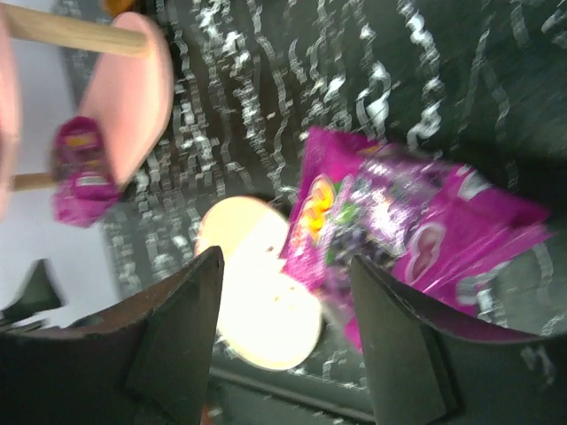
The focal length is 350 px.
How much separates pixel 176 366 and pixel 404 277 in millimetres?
163

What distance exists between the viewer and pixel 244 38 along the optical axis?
0.37 m

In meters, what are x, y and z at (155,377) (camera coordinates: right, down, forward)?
(-0.030, 0.037, 0.078)

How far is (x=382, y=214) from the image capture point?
22.4 centimetres

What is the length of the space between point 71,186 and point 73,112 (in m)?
0.32

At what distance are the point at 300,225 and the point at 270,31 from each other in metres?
0.20

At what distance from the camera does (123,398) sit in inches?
2.56

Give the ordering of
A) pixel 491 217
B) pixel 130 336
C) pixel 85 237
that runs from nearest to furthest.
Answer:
pixel 130 336
pixel 491 217
pixel 85 237

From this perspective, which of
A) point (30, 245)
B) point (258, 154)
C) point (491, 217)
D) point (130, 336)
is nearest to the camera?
point (130, 336)

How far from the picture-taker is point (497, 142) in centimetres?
22.8

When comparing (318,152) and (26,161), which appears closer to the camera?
(318,152)

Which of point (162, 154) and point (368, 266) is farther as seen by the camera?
point (162, 154)

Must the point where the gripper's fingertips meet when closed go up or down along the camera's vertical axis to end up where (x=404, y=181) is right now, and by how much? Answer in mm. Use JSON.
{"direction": "up", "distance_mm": 41}

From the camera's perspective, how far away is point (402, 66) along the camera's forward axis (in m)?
0.26

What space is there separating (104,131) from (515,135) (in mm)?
589

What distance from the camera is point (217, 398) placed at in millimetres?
534

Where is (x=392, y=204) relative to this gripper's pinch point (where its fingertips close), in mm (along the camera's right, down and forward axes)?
(68, -27, 68)

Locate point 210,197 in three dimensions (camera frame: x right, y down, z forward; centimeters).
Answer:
(-10.1, -2.5, 45.8)

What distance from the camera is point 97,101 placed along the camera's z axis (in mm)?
580

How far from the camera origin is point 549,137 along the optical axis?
0.21 m

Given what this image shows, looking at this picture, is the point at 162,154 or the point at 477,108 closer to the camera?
the point at 477,108

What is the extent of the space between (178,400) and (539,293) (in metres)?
0.24

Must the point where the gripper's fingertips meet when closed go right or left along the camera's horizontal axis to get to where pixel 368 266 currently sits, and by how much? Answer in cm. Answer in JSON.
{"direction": "right", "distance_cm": 3.1}

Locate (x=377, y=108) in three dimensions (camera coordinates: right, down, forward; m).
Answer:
(0.074, -0.087, 0.280)

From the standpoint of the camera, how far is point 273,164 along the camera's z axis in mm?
371

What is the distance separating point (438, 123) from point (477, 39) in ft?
0.19

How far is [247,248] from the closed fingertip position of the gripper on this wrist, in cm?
26.7
